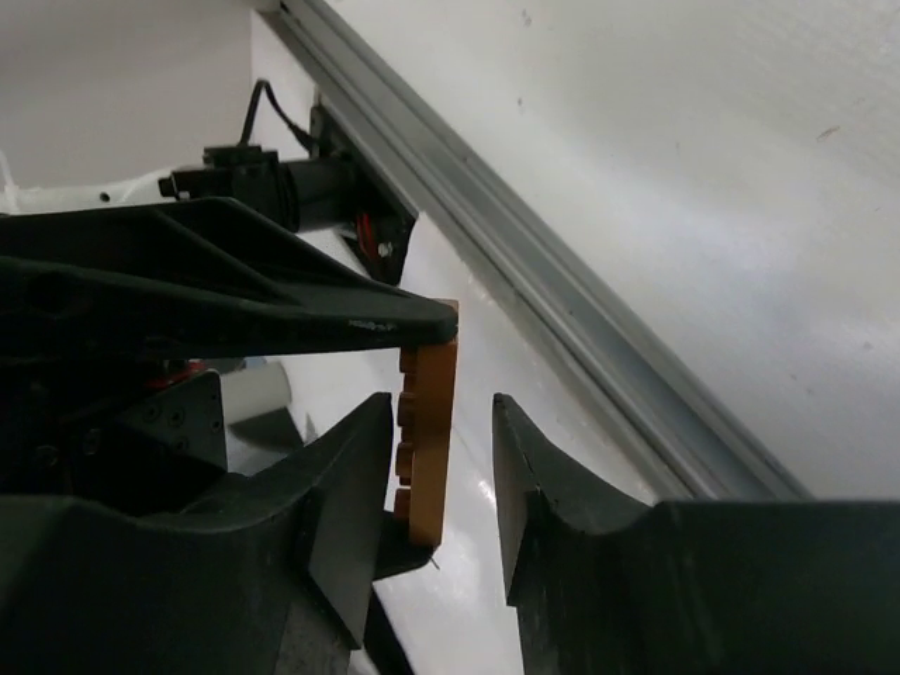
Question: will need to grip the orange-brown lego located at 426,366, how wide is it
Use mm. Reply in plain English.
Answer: 13 mm or so.

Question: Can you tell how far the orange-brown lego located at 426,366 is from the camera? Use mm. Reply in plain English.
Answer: Looks like 135 mm.

